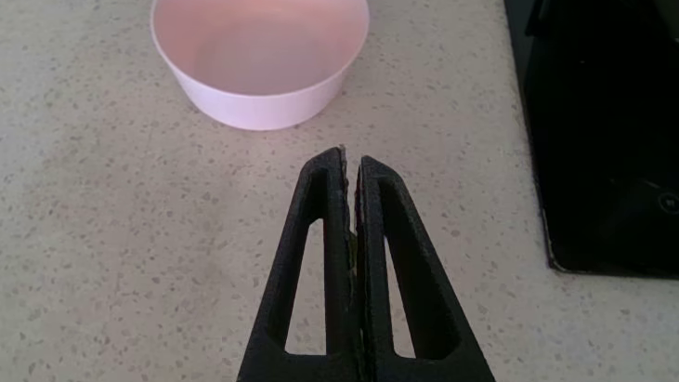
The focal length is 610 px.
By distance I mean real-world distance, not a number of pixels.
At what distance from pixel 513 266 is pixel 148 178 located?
20.3cm

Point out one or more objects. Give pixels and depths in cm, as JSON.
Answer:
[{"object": "pink bowl", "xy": [259, 32], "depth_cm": 38.7}]

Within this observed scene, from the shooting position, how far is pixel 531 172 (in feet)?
1.171

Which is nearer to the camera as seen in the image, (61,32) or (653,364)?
(653,364)

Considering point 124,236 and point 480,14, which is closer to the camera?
point 124,236

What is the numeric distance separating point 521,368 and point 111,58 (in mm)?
300

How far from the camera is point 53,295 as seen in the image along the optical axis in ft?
0.962

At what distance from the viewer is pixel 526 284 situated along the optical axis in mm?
319

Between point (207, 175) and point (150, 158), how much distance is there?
0.035 meters

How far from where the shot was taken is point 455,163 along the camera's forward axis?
35.6 centimetres

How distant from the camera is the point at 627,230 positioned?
33.4 cm

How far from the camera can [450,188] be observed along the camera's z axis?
1.134 feet

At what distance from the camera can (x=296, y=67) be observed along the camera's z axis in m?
0.374

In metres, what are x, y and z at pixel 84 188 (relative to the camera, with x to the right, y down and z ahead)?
(-0.142, -0.002, 0.326)

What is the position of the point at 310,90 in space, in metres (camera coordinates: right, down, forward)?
(-0.016, -0.053, 0.324)

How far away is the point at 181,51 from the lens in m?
0.358

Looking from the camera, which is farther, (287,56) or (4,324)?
(287,56)

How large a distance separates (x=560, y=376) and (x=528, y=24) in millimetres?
237
